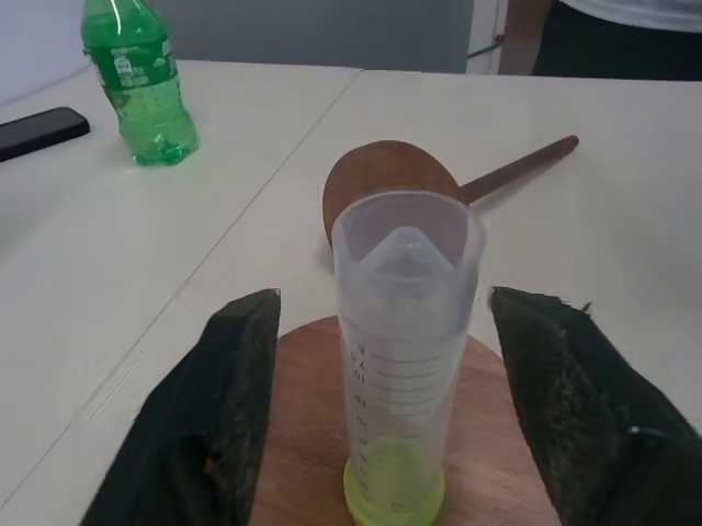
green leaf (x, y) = green leaf not found
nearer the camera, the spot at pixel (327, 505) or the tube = tube
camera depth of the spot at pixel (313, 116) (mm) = 432
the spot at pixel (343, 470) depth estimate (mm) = 156
